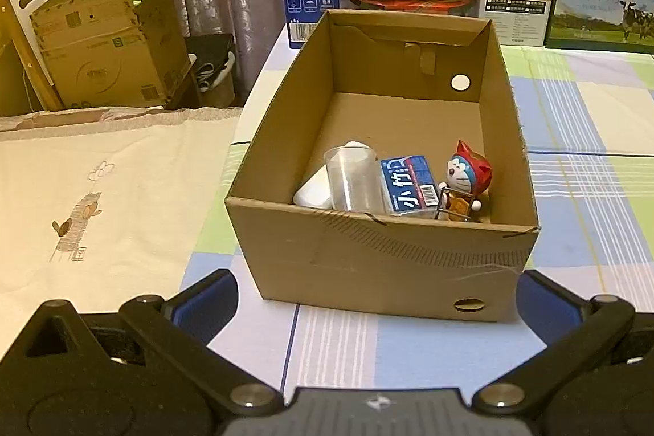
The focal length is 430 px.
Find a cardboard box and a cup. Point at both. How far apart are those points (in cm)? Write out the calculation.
Cardboard box: pixel (370, 77), depth: about 57.1 cm
Cup: pixel (354, 172), depth: about 43.7 cm
Gap across the image: about 12.9 cm
Depth gap = 57.1 - 43.7 = 13.4 cm
Distance = sqrt(gap across the image^2 + depth gap^2) = sqrt(12.9^2 + 13.4^2) = 18.6 cm
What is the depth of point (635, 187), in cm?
46.2
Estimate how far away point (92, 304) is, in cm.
61.6
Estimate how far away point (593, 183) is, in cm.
46.8
